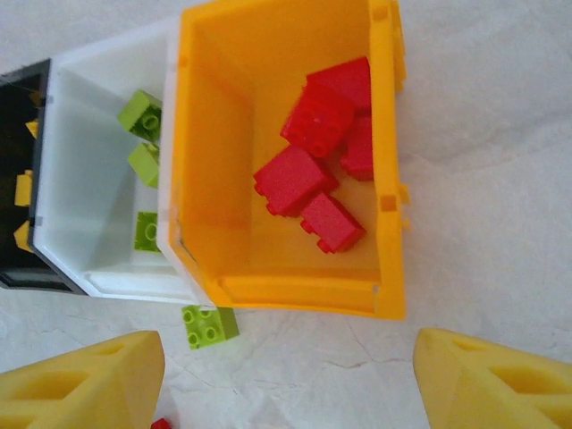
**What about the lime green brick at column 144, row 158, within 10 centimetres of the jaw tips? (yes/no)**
No.

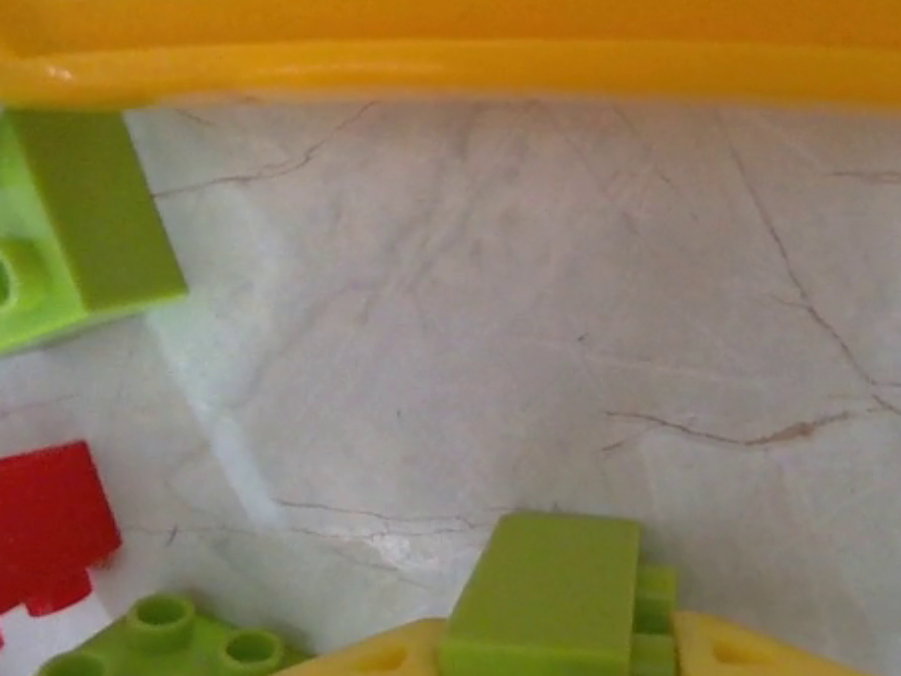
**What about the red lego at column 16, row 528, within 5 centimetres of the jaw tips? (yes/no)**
No.

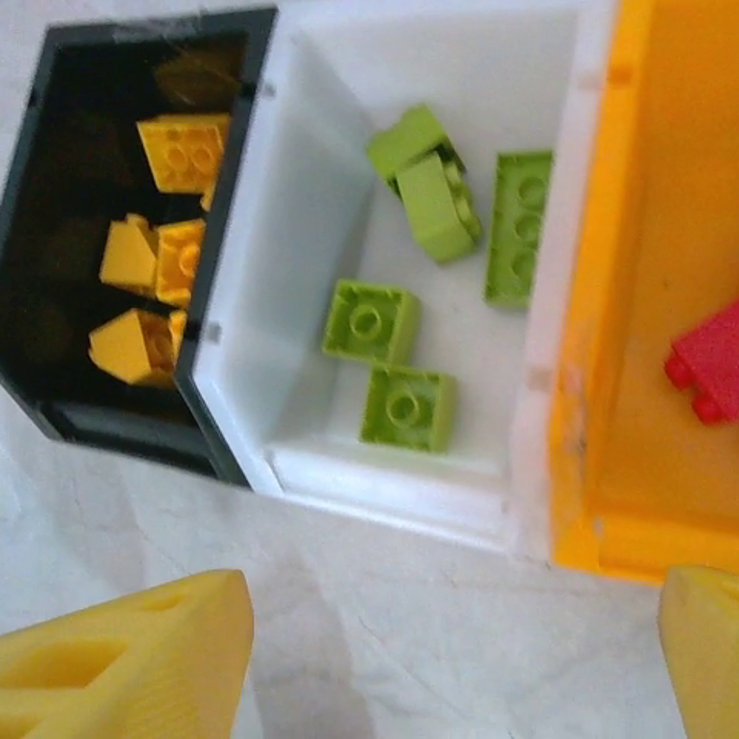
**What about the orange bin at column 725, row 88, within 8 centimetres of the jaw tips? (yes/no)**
No.

